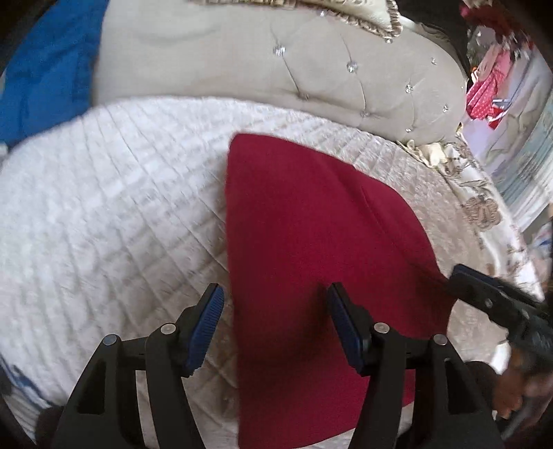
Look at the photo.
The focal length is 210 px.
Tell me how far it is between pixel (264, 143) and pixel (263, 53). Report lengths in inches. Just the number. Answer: 12.1
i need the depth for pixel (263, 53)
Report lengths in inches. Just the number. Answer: 12.5
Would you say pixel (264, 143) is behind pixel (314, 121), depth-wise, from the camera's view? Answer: No.
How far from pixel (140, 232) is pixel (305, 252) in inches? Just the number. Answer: 6.4
